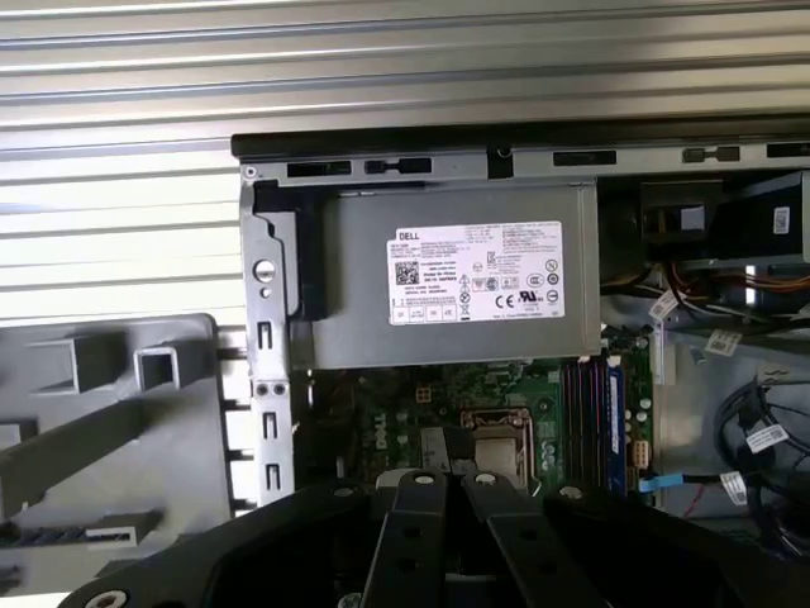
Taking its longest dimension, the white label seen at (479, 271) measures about 3.0 in.
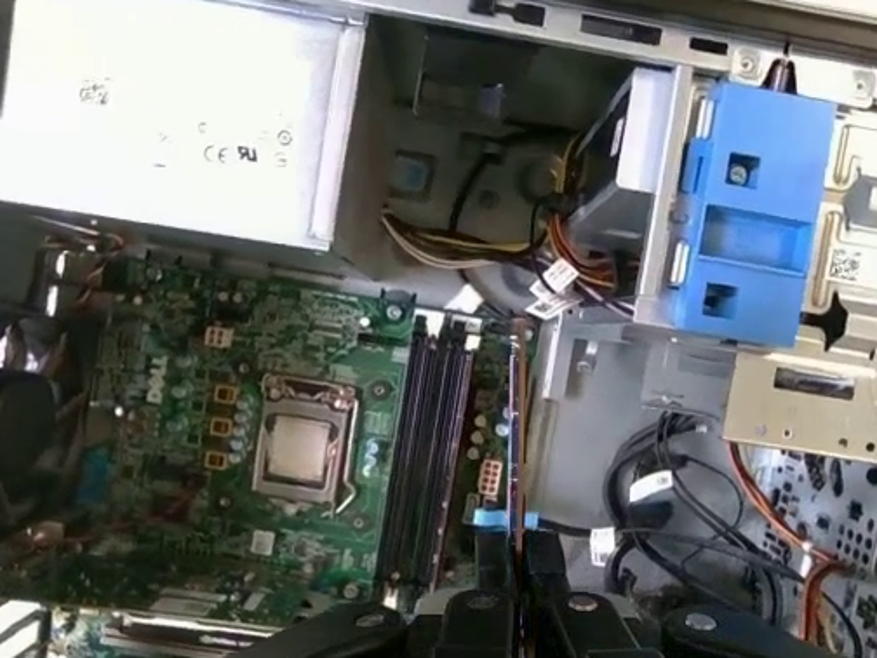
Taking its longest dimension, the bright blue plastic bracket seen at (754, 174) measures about 3.2 in.
